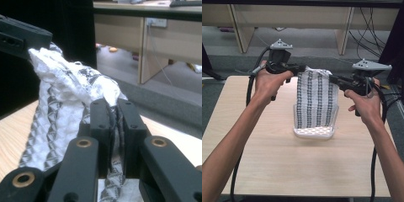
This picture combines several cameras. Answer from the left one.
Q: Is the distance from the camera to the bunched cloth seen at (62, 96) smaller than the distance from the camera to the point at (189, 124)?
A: Yes
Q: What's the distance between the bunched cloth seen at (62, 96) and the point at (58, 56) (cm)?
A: I get 5.6 centimeters.
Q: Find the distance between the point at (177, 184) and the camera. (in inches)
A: Depth: 1.9 inches.
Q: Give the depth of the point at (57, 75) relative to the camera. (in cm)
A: Depth: 11.2 centimeters.
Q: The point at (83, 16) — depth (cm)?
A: Maybe 129.9 centimeters.
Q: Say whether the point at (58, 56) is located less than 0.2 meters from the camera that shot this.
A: Yes
